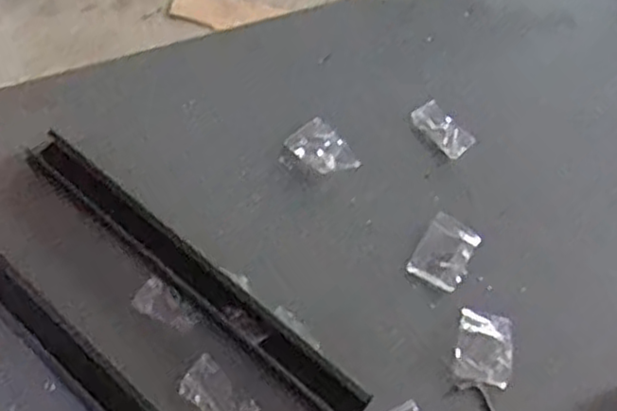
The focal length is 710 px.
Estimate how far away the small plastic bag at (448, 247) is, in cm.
68.9
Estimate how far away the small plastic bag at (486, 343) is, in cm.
64.6
